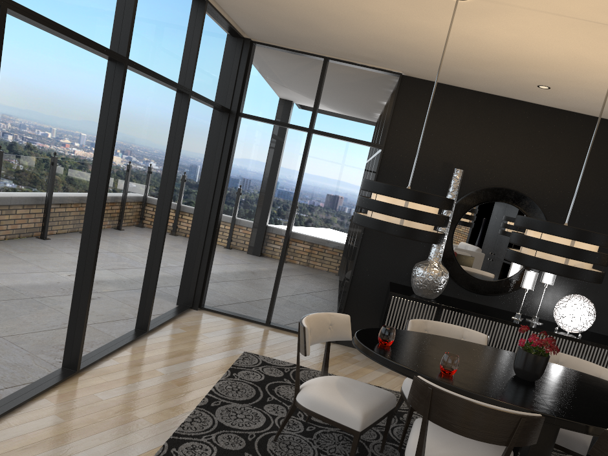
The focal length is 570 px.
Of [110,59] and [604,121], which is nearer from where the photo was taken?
[110,59]

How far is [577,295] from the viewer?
5.09 m

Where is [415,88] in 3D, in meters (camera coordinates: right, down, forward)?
(1.07, -1.32, 5.61)

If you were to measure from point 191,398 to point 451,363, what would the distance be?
70.9 inches

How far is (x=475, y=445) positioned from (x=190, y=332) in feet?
9.79

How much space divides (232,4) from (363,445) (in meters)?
3.40

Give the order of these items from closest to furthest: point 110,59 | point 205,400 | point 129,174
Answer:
point 110,59, point 205,400, point 129,174

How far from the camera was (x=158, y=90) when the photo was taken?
4208 mm

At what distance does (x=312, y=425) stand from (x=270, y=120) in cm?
314

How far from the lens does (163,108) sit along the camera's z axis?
435cm

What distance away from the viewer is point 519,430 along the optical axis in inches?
99.9

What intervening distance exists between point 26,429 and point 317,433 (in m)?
1.72

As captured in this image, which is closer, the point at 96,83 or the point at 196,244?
the point at 96,83

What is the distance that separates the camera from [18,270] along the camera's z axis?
3006 millimetres

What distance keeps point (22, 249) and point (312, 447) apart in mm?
2005

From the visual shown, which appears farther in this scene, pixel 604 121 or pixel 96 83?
pixel 604 121

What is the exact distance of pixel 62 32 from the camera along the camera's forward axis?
2.90 m

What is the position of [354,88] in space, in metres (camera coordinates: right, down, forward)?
(0.49, -1.34, 5.68)

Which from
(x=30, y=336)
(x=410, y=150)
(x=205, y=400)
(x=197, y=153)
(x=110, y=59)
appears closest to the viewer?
(x=30, y=336)

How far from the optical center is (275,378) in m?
4.43

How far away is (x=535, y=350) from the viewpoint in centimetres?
323

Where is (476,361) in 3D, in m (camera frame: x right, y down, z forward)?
(1.05, 0.81, 3.39)

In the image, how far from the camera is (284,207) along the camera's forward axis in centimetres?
585
